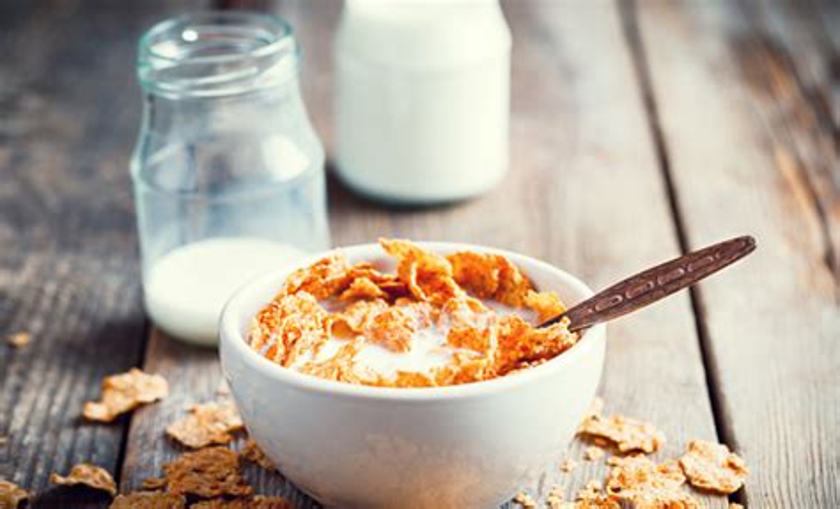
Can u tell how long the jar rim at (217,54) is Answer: 6.5 cm
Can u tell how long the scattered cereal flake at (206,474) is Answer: 2.6 cm
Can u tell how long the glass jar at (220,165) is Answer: 13.6 cm
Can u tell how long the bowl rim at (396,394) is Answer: 12.0 cm
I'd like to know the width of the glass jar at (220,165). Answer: 7.7 cm
